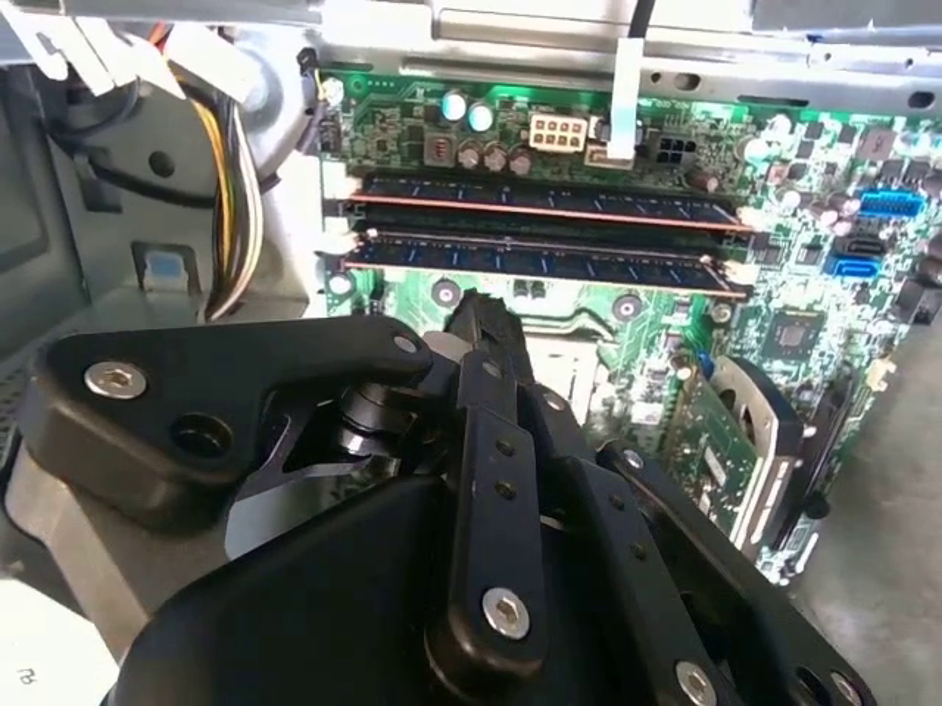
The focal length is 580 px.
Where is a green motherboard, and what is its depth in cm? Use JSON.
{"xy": [822, 316], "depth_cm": 23.8}
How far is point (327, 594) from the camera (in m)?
0.063
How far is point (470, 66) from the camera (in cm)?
20.6
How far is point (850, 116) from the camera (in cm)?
20.3
